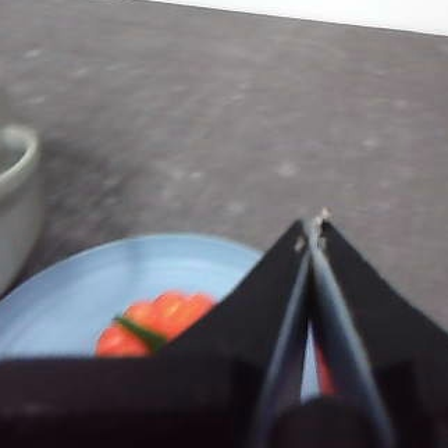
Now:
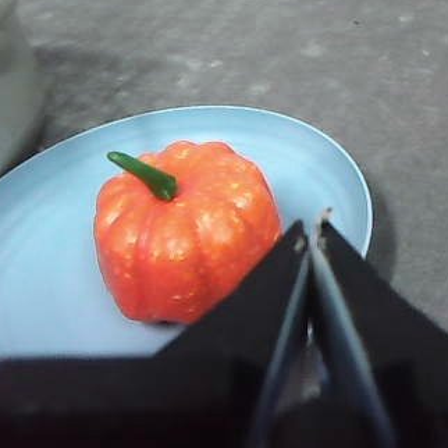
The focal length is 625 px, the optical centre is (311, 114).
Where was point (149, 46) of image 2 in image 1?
[135, 147]
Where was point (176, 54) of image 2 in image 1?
[160, 160]
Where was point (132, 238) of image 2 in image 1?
hidden
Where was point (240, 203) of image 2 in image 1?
hidden
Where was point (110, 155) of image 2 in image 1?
[116, 320]
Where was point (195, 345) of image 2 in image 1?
on the gripper
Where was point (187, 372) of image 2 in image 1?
on the gripper
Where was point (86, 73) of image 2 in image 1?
[76, 172]
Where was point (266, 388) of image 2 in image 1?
on the gripper
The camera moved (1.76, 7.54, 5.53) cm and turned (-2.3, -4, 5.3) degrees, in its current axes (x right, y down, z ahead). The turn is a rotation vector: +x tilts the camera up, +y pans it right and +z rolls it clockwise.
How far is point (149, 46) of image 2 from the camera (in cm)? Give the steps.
Same point in image 1: (135, 147)
Lens distortion: small
With the camera's turn undone = (135, 147) rotated by (2.3, 4, -5.3) degrees = (184, 135)
Parallax in y = 135 − 46 = 89 px
Pixels from centre = 135 − 114 = 21 px
Depth = (focal length × move down − pixels from centre × move ahead) ÷ parallax = (625 × 7.54 − 21 × 5.53) ÷ 89 = (4712.5 − 116.13) ÷ 89 = 4596.37 ÷ 89 = 51.6 cm
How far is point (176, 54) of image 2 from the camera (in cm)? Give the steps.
Same point in image 1: (160, 160)
Lens distortion: small
With the camera's turn undone = (160, 160) rotated by (2.3, 4, -5.3) degrees = (209, 146)
Parallax in y = 146 − 54 = 92 px
Pixels from centre = 146 − 114 = 32 px
Depth = (focal length × move down − pixels from centre × move ahead) ÷ parallax = (625 × 7.54 − 32 × 5.53) ÷ 92 = (4712.5 − 176.96) ÷ 92 = 4535.54 ÷ 92 = 49.3 cm
